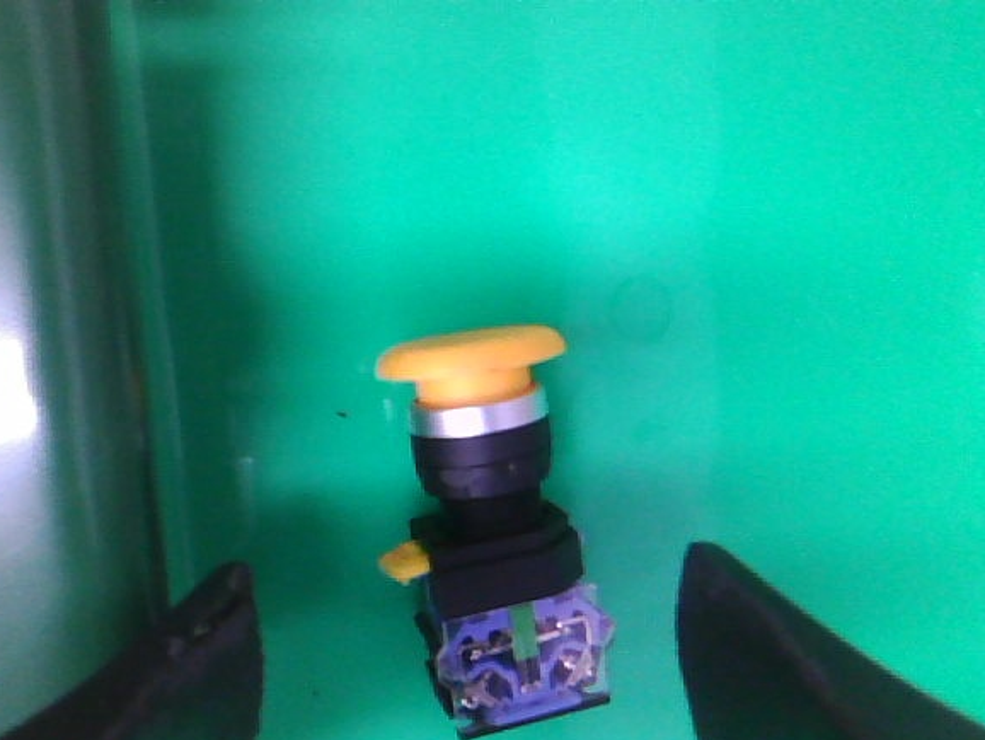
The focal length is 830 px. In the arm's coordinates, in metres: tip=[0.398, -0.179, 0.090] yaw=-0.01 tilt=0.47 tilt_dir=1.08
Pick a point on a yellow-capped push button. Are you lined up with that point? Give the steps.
Yellow-capped push button: pixel (476, 367)
Where the gripper would land: (452, 595)
Error right in the image: about 0.005 m
Error up in the image: about 0.036 m
Image right, in the arm's axes = (cos(yaw), sin(yaw)) = (cos(-0.01), sin(-0.01)) = (1.000, -0.010)
Image up, in the arm's axes = (-sin(yaw), cos(yaw)) = (0.010, 1.000)
Move = error right * image right + error up * image up = 0.005 * (1.000, -0.010) + 0.036 * (0.010, 1.000) = (0.005, 0.036) m
Target = tip + move = (0.398, -0.179) + (0.005, 0.036) = (0.403, -0.143) m
Length of the move = sqrt(0.005^2 + 0.036^2) = 0.036 m
Lined up (within 0.02 m)? 0.036 >= 0.02, so no
